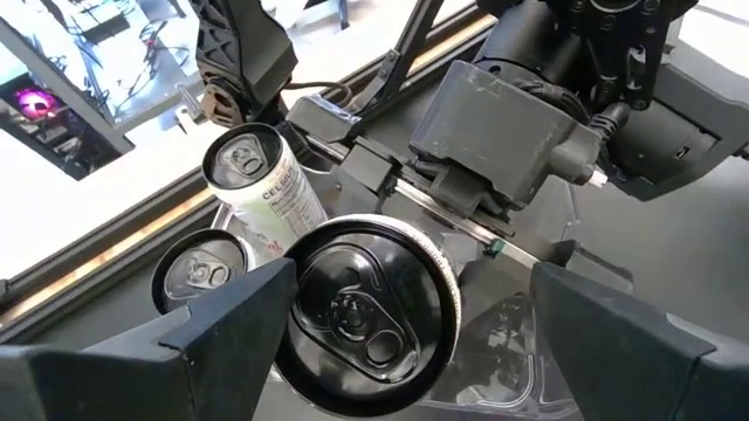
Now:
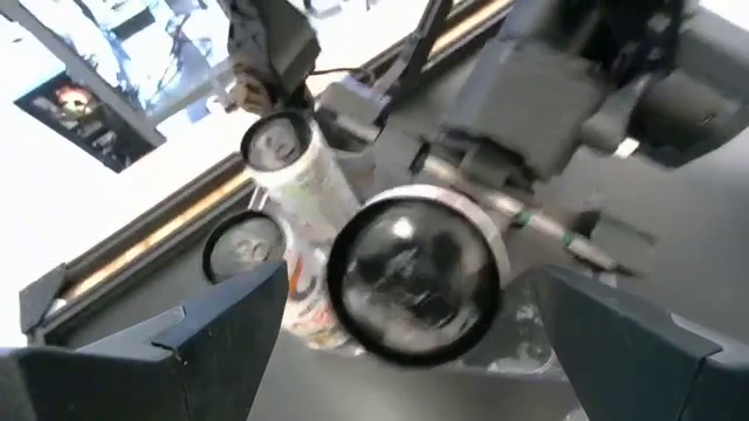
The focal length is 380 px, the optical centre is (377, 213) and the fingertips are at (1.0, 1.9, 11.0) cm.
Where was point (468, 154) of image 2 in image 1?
[438, 178]
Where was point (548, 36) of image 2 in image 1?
[525, 60]
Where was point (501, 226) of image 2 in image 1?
[473, 254]
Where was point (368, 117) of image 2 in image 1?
[336, 134]
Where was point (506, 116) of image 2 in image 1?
[474, 139]
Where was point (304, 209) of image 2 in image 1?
[272, 229]
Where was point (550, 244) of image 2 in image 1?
[523, 275]
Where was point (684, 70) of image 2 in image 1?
[661, 102]
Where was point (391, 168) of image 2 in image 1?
[358, 190]
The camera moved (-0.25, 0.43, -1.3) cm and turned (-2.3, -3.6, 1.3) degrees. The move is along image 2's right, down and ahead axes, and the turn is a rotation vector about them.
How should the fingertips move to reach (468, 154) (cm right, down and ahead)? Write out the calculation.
In image 1: (438, 178)
Lens distortion: small
Without the rotation = (438, 178) rotated by (2.3, 3.6, -1.3) degrees = (462, 160)
Shift in x = 462 − 468 = -6 px, too small to triangulate
Depth ≈ 17.5 cm
Right of the camera = (x − centre x) × depth ÷ focal length = (468 − 377) × 17.5 ÷ 380 = 4.2 cm
Down from the camera = (y − centre y) × depth ÷ focal length = (154 − 213) × 17.5 ÷ 380 = -2.7 cm
From the fingertips = (right, down, depth) − fingertips = (4.2, -2.7, 17.5) − (1.0, 1.9, 11.0) = (3.2, -4.6, 6.5) cm
If I closed now, would that point be between the fingertips? no
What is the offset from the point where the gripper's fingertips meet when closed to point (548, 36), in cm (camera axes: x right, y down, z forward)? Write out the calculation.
In image 1: (525, 60)
Lens distortion: small
Without the rotation = (525, 60) rotated by (2.3, 3.6, -1.3) degrees = (552, 34)
Shift in x = 552 − 548 = 4 px, too small to triangulate
Depth ≈ 18.2 cm
Right of the camera ≈ 8.3 cm
Down from the camera ≈ -8.6 cm
From the fingertips = (right, down, depth) − fingertips = (8.3, -8.6, 18.2) − (1.0, 1.9, 11.0) = (7.3, -10.5, 7.2) cm
If I closed now, would that point be between the fingertips? no
